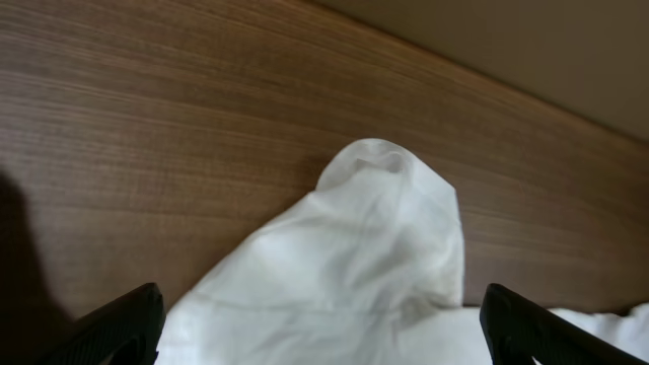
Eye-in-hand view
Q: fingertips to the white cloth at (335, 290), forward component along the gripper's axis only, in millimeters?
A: 116
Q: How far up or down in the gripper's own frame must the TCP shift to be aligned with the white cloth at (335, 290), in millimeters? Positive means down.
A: 109
